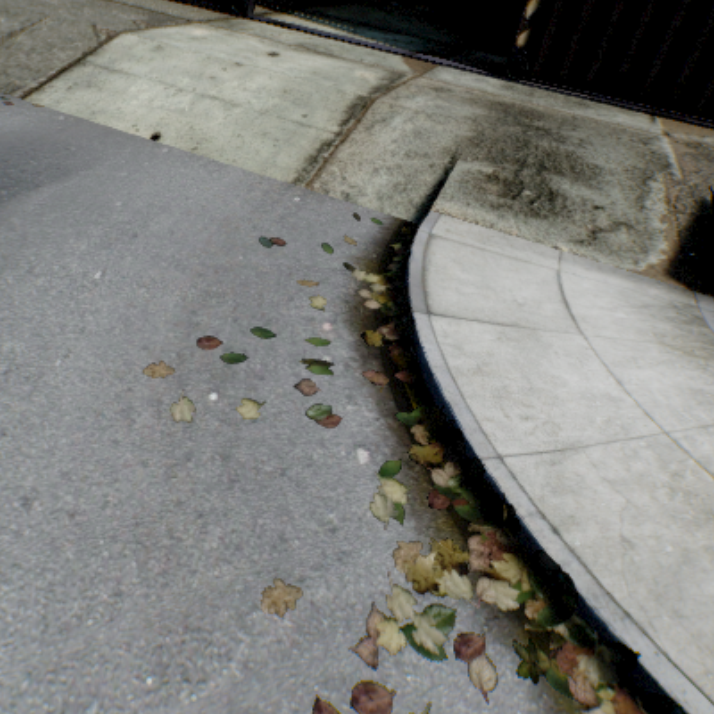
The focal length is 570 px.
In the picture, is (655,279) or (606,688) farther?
(655,279)

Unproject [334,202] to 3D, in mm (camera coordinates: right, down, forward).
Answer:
(-281, -1869, 6710)

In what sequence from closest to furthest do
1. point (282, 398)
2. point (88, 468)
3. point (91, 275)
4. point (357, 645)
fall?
point (357, 645), point (88, 468), point (282, 398), point (91, 275)

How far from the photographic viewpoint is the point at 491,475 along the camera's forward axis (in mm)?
3547

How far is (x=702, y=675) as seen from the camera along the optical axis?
285cm

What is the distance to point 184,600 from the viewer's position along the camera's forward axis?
280cm

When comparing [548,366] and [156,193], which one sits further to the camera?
[156,193]

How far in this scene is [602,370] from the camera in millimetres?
4616

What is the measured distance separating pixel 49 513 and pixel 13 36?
920cm

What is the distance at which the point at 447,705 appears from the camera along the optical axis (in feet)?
8.86

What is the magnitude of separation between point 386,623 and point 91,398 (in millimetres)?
2251

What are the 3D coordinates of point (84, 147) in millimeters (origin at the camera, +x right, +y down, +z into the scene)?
(-3401, -2626, 6727)

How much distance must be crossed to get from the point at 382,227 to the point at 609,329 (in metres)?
2.60

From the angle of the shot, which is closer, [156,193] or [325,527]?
[325,527]

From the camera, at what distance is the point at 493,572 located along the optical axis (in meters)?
3.26

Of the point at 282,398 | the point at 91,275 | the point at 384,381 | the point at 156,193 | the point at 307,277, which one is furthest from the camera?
the point at 156,193

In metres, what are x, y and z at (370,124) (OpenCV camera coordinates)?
(0.17, -3.27, 7.76)

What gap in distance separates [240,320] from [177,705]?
9.05 ft

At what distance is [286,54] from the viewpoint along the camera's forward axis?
31.4ft

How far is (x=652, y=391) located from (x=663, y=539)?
144 cm

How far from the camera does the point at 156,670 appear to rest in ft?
8.38

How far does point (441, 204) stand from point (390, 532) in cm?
436

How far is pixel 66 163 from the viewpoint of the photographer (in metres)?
6.29
